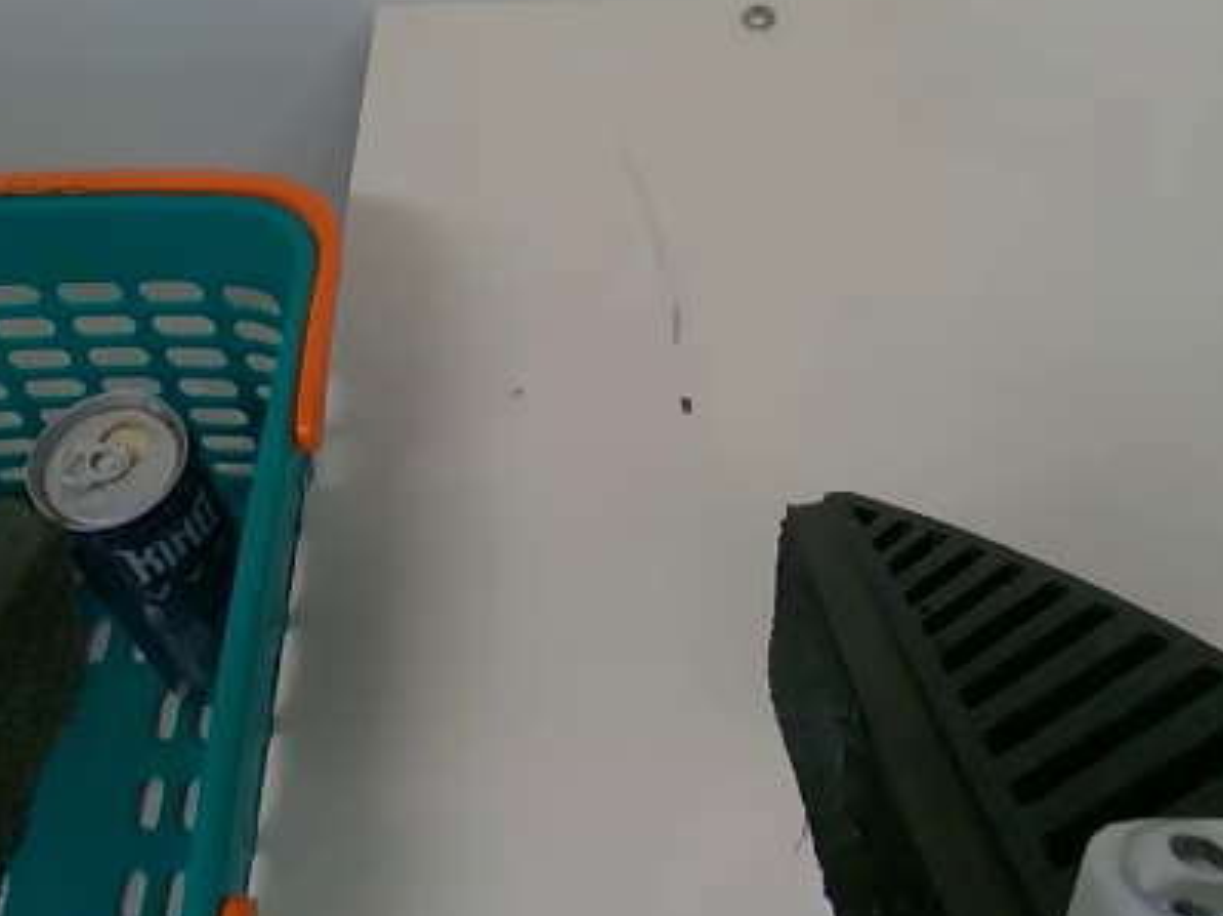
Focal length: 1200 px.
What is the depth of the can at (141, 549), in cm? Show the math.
True span ~ 5.4 cm
Opposite edges: (90, 584), (222, 495)
Span in the image = sqrt((222 - 90)**2 + (584 - 495)**2) = 159 px
Distance from the camera = focal length * true span / span in the image = 1200 * 5.4 / 159 = 40.8 cm
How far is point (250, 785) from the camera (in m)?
0.314
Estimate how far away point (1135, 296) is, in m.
0.427
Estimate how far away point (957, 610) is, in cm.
10.0
